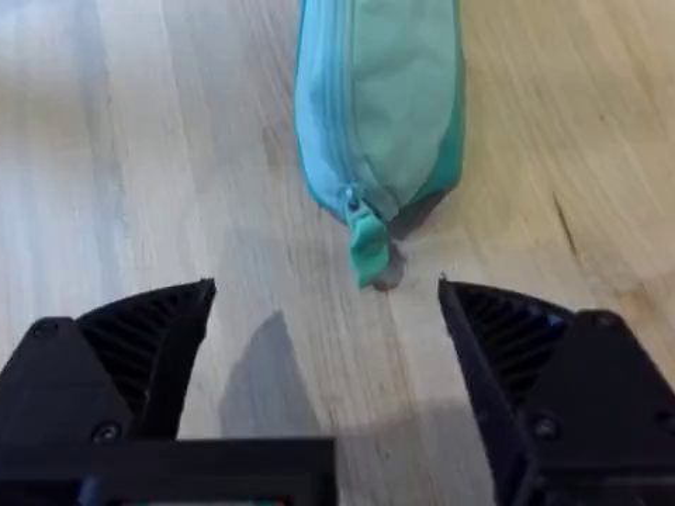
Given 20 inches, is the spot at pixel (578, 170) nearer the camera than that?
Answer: Yes
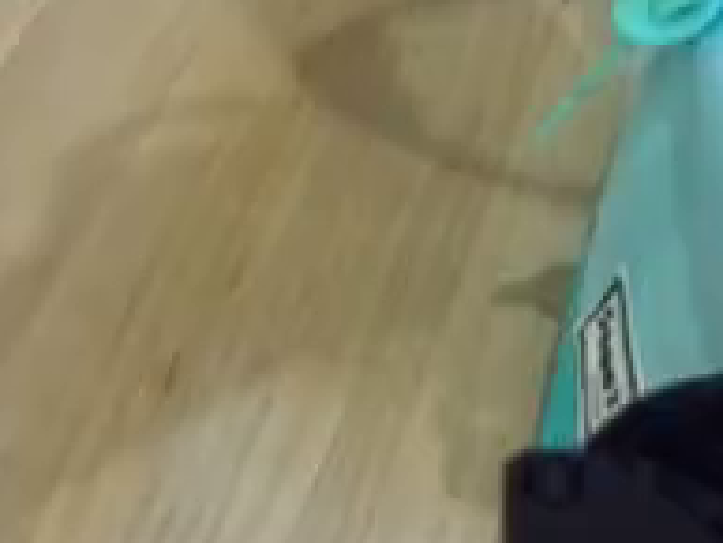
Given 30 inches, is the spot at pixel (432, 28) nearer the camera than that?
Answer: Yes
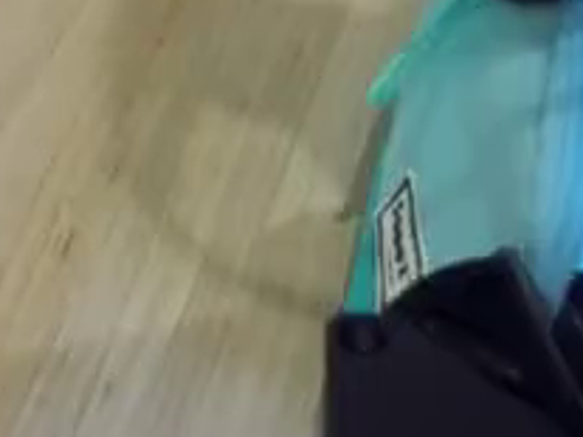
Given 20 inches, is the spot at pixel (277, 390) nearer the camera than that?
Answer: Yes
